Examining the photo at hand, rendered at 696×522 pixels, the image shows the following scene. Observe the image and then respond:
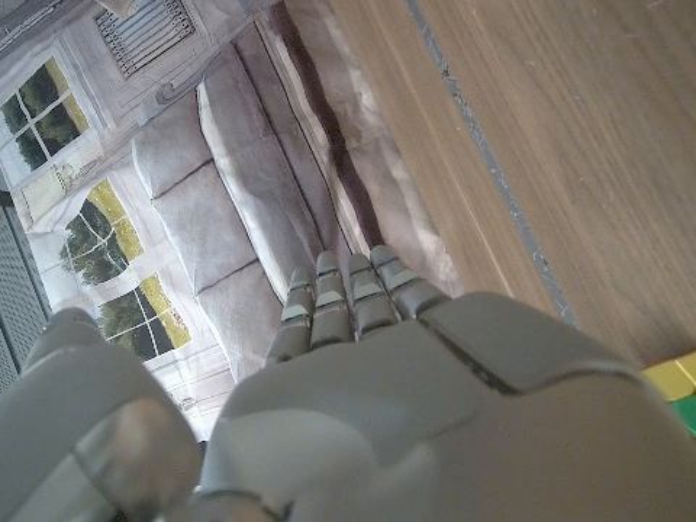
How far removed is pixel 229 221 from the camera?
0.565 m

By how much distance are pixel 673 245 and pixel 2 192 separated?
2.052 metres

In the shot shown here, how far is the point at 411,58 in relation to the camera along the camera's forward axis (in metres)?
0.417

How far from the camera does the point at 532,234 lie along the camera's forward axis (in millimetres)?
339

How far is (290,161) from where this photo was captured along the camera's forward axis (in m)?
0.581

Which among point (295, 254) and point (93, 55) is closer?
point (295, 254)

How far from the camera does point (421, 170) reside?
0.549 metres

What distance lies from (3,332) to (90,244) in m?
0.902

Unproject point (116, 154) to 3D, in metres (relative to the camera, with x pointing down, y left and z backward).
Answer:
(-0.196, 0.460, -0.580)

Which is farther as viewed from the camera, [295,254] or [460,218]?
[295,254]

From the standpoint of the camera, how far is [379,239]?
2.017 ft

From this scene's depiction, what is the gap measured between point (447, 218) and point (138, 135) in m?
0.582

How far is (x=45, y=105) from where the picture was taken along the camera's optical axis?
0.632 m

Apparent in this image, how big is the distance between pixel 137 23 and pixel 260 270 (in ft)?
1.882

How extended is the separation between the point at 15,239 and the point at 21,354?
488 mm

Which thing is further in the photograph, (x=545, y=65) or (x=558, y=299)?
(x=558, y=299)

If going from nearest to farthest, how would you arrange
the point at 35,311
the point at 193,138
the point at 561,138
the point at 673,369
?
the point at 673,369, the point at 561,138, the point at 193,138, the point at 35,311

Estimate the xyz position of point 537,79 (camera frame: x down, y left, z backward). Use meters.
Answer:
(-0.115, -0.127, -0.252)

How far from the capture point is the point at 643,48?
0.184m

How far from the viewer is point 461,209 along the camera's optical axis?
46.8 cm

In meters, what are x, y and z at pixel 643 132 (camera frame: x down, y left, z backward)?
(-0.062, -0.153, -0.202)

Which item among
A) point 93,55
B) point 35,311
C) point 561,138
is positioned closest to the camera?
point 561,138

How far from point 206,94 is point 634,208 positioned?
607 mm
